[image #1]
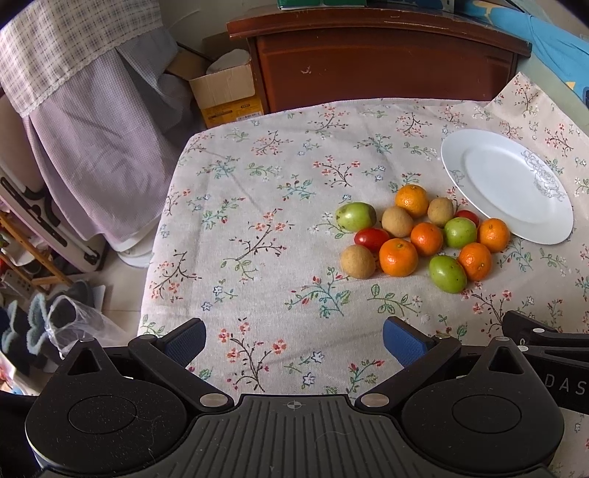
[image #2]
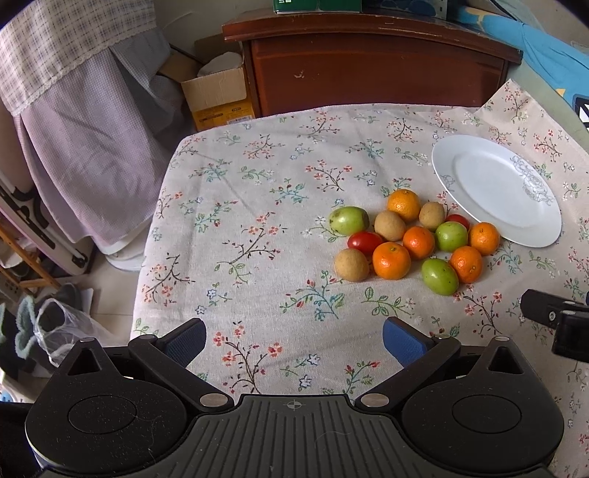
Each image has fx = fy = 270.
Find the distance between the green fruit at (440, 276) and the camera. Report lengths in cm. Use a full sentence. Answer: The camera is separated from the green fruit at (440, 276) by 20.0 cm.
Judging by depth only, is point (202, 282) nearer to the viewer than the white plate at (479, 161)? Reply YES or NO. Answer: YES.
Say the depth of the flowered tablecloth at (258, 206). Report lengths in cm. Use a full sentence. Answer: Judging by eye, the flowered tablecloth at (258, 206) is 28.9 cm from the camera.
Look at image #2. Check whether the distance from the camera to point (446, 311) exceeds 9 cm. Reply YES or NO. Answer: YES.
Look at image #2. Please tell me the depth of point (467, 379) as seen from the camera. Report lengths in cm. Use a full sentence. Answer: Judging by eye, point (467, 379) is 6.1 cm from the camera.
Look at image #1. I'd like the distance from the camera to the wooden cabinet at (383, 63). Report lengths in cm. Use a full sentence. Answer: The distance between the lens and the wooden cabinet at (383, 63) is 32.1 cm.
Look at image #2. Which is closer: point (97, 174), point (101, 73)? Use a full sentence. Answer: Between point (97, 174) and point (101, 73), the one closer to the camera is point (101, 73).
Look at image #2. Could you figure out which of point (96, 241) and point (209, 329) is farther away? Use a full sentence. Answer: As for point (96, 241) and point (209, 329), the farther away is point (96, 241).
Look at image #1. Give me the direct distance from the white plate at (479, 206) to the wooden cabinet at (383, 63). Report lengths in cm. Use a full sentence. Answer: The segment joining the white plate at (479, 206) and the wooden cabinet at (383, 63) has a length of 25.7 cm.
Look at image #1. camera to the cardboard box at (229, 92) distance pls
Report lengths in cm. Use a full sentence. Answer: The cardboard box at (229, 92) appears at a camera distance of 46.2 cm.
